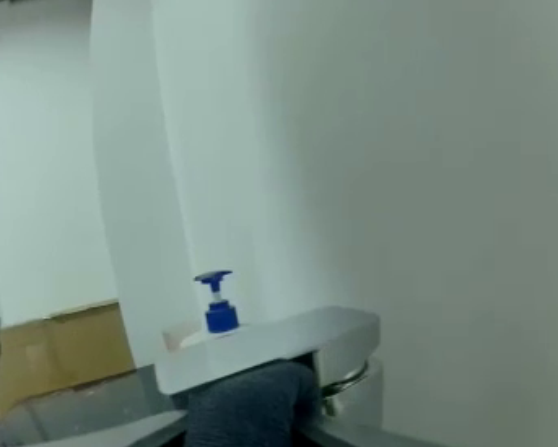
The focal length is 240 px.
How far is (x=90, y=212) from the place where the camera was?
76.5 centimetres

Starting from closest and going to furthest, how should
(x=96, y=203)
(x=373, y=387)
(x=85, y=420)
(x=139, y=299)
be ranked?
(x=373, y=387) < (x=85, y=420) < (x=139, y=299) < (x=96, y=203)

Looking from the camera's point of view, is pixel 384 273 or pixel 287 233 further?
pixel 287 233

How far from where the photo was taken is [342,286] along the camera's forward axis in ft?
0.638

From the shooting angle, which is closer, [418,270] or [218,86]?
[418,270]

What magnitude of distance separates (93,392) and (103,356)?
402 millimetres

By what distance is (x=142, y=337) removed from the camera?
505mm

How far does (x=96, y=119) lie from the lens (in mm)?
572

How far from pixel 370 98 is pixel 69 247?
0.983 m

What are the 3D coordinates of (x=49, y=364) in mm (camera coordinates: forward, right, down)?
(534, -804, 452)

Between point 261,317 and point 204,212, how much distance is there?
0.252 meters

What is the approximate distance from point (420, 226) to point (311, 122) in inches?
4.71

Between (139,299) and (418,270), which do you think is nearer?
(418,270)

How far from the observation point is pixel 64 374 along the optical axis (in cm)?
55.0

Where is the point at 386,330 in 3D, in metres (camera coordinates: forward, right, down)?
(0.159, 0.078, 0.071)

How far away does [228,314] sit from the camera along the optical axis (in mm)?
208

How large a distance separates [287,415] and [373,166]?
15.0cm

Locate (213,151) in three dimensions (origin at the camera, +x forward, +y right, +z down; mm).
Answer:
(404, -103, -121)

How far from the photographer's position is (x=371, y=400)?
99 mm

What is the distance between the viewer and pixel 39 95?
748 mm

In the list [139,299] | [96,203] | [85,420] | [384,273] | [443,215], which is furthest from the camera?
[96,203]

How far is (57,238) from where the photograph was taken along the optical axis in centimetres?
68.9

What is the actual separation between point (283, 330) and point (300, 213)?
0.446 ft
